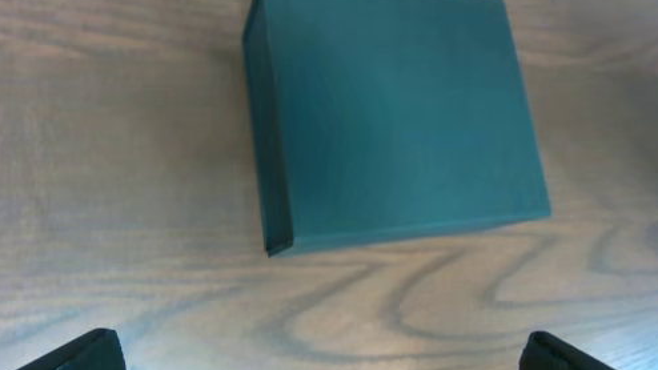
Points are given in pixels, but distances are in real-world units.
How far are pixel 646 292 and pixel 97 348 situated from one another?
52.9 cm

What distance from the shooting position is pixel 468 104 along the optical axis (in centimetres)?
31.6

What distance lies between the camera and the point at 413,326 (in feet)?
1.15

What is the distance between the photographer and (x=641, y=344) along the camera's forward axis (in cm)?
43.0

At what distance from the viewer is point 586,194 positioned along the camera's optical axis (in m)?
0.45

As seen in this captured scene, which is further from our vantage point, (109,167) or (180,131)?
(180,131)

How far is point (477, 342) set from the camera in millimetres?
368

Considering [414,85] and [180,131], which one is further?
[180,131]

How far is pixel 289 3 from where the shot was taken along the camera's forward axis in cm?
28.5

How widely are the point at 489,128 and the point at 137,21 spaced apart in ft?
0.91

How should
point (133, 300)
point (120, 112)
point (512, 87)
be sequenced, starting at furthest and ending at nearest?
point (512, 87)
point (120, 112)
point (133, 300)

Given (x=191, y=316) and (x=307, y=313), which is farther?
(x=307, y=313)

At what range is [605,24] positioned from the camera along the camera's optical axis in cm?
52.7

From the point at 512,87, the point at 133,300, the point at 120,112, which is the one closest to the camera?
the point at 133,300

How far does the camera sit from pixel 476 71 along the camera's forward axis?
326mm

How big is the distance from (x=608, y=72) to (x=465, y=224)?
1.149ft

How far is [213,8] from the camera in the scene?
1.175ft

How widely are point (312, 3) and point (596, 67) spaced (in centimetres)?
38.1

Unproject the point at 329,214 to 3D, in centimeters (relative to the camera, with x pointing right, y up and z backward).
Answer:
(0.0, -1.8, -26.0)

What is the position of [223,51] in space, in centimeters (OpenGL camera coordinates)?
(-8.6, 10.8, -35.2)

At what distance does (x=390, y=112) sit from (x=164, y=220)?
0.18 metres

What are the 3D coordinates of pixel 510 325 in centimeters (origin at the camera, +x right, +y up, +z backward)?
(16.1, -12.5, -38.3)

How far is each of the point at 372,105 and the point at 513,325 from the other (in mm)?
244
